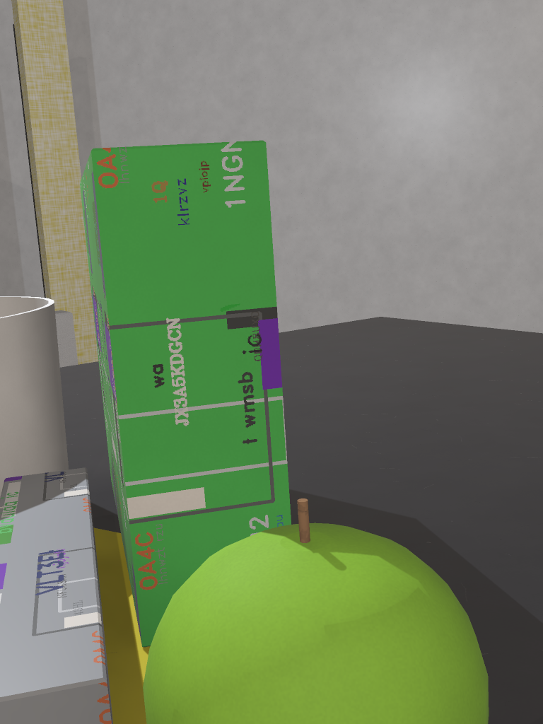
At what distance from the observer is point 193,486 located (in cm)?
29.9

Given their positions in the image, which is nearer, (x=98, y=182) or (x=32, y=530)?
(x=98, y=182)

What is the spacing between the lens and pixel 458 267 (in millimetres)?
2759

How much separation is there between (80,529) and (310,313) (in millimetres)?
2657

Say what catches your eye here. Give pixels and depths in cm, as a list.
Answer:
- box (186,354): 29.1 cm

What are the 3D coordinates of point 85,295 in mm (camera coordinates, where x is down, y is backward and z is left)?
(-194, -2427, 548)

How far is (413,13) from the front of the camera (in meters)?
2.65

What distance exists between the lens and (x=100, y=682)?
0.669 feet

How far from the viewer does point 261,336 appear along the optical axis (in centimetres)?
29.6

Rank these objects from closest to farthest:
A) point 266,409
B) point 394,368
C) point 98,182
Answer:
point 98,182
point 266,409
point 394,368

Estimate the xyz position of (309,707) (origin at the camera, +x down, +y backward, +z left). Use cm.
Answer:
(6.9, -16.4, -0.8)

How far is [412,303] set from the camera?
282.8 centimetres

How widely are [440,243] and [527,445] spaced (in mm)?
2318

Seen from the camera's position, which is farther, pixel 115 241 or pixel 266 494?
pixel 266 494

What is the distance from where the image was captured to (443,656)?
0.580 feet

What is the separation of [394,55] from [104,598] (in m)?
2.63

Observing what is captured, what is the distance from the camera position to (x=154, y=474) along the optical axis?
0.29 m

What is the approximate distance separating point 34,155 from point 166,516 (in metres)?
2.19
